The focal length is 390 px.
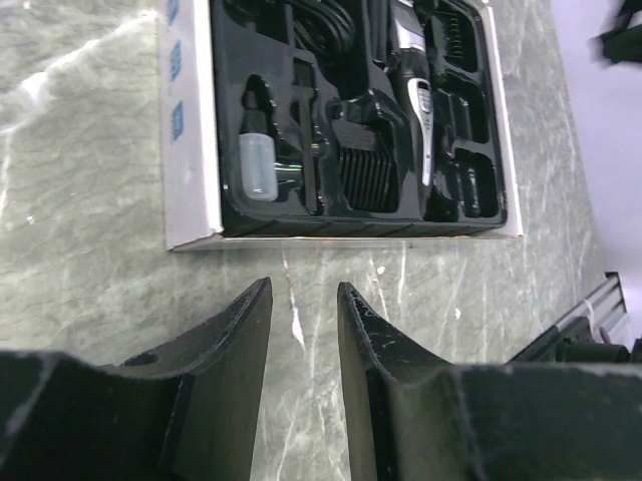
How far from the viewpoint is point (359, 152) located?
23.4 centimetres

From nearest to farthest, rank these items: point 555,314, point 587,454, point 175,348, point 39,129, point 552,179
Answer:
point 587,454 < point 175,348 < point 39,129 < point 555,314 < point 552,179

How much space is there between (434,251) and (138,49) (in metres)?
0.268

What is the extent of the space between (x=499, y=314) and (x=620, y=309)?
0.405m

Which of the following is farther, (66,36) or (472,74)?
(472,74)

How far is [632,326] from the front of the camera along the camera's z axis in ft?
2.167

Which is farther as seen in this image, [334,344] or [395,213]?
[334,344]

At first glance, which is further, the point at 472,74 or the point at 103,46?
the point at 472,74

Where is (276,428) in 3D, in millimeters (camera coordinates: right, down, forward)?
(-26, 110, 232)

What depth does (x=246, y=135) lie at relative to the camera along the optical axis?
182mm

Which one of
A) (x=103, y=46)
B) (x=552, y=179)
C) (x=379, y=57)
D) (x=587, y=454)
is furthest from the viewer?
(x=552, y=179)

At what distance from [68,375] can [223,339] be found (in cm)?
5.2

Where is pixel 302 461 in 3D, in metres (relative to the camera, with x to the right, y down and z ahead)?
(-0.011, 0.135, 0.241)

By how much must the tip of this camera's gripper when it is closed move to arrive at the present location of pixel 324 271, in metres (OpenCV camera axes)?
(0.009, 0.001, 0.119)

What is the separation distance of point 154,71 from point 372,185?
0.138m

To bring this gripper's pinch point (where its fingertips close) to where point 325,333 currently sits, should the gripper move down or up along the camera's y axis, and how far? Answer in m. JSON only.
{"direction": "down", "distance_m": 0.043}

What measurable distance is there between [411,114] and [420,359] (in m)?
0.228

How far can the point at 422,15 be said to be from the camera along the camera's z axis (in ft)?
1.005

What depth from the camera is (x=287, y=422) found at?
23.7 centimetres

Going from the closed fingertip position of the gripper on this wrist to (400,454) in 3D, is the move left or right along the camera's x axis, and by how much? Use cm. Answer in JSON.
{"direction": "right", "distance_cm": 1.7}

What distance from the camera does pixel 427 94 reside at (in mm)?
281

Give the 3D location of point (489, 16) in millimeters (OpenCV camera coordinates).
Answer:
(148, -198, 339)

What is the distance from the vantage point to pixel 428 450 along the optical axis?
4.3 centimetres

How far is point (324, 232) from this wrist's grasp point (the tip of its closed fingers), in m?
0.063

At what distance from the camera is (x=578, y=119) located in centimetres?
64.1

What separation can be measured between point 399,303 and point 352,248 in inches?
2.52

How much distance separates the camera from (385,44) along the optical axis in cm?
26.0
